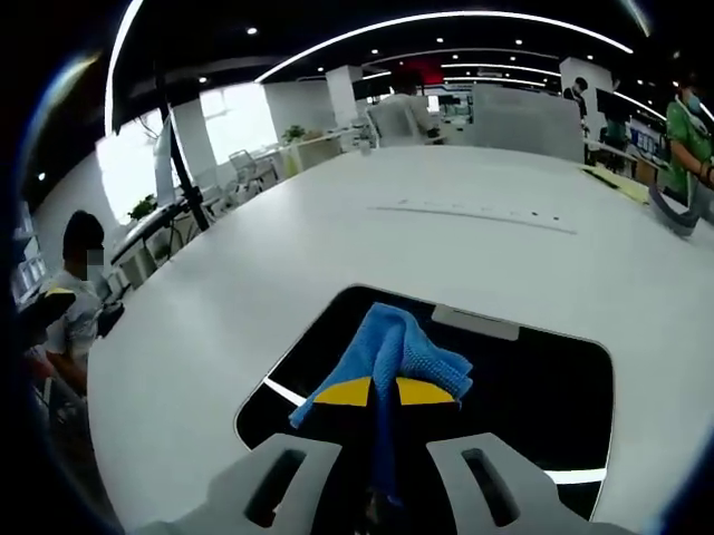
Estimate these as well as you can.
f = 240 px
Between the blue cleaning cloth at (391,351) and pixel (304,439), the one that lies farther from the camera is the blue cleaning cloth at (391,351).
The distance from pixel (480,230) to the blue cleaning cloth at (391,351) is 0.2 m.
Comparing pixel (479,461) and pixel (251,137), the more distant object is pixel (251,137).
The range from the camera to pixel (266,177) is 3.5 m.
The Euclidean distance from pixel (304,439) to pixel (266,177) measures 4.2 m.
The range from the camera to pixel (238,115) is 3.4 m.
